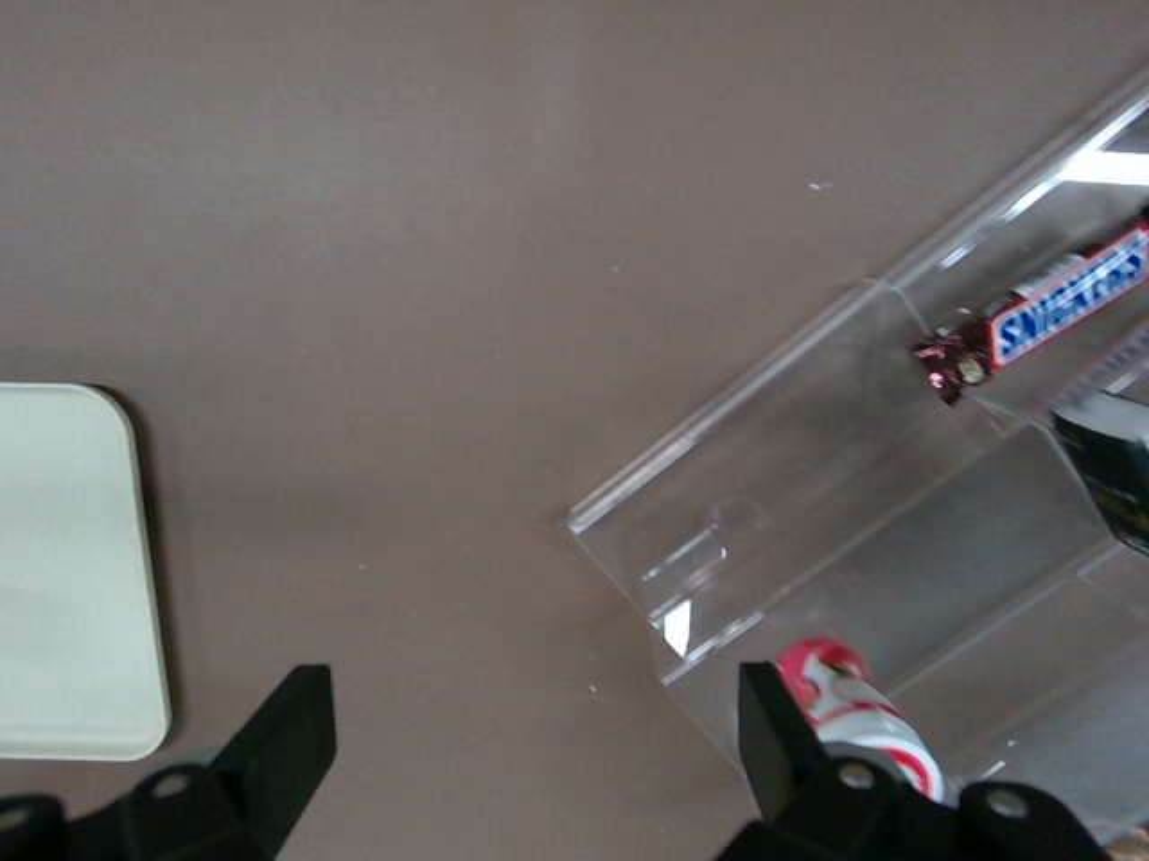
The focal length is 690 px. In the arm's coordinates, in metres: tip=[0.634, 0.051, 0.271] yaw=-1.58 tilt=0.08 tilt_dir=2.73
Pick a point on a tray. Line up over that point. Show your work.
Tray: pixel (74, 576)
Where the gripper would land: (583, 426)
Error right in the image ≈ -0.341 m
Error up in the image ≈ -0.096 m
Image right, in the arm's axes = (cos(yaw), sin(yaw)) = (cos(-1.58), sin(-1.58)) = (-0.009, -1.000)
Image up, in the arm's axes = (-sin(yaw), cos(yaw)) = (1.000, -0.009)
Move = error right * image right + error up * image up = -0.341 * (-0.009, -1.000) + (-0.096) * (1.000, -0.009) = (-0.093, 0.342) m
Target = tip + move = (0.634, 0.051) + (-0.093, 0.342) = (0.541, 0.393) m
Distance to move = sqrt((-0.093)^2 + 0.342^2) = 0.354 m
Lined up before moving (within 0.02 m)? 0.354 >= 0.02, so no
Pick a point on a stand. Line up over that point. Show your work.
Stand: pixel (806, 485)
Where the gripper would land: (583, 426)
Error right in the image ≈ 0.138 m
Error up in the image ≈ -0.041 m
Image right, in the arm's axes = (cos(yaw), sin(yaw)) = (cos(-1.58), sin(-1.58)) = (-0.009, -1.000)
Image up, in the arm's axes = (-sin(yaw), cos(yaw)) = (1.000, -0.009)
Move = error right * image right + error up * image up = 0.138 * (-0.009, -1.000) + (-0.041) * (1.000, -0.009) = (-0.042, -0.138) m
Target = tip + move = (0.634, 0.051) + (-0.042, -0.138) = (0.592, -0.087) m
Distance to move = sqrt((-0.042)^2 + (-0.138)^2) = 0.144 m
Lined up before moving (within 0.02 m)? 0.144 >= 0.02, so no
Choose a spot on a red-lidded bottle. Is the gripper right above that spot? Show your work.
Red-lidded bottle: pixel (859, 711)
Where the gripper would land: (583, 426)
Error right in the image ≈ 0.122 m
Error up in the image ≈ -0.098 m
Image right, in the arm's axes = (cos(yaw), sin(yaw)) = (cos(-1.58), sin(-1.58)) = (-0.009, -1.000)
Image up, in the arm's axes = (-sin(yaw), cos(yaw)) = (1.000, -0.009)
Move = error right * image right + error up * image up = 0.122 * (-0.009, -1.000) + (-0.098) * (1.000, -0.009) = (-0.099, -0.121) m
Target = tip + move = (0.634, 0.051) + (-0.099, -0.121) = (0.535, -0.070) m
Distance to move = sqrt((-0.099)^2 + (-0.121)^2) = 0.156 m
Lined up (within 0.02 m)? 0.156 >= 0.02, so no
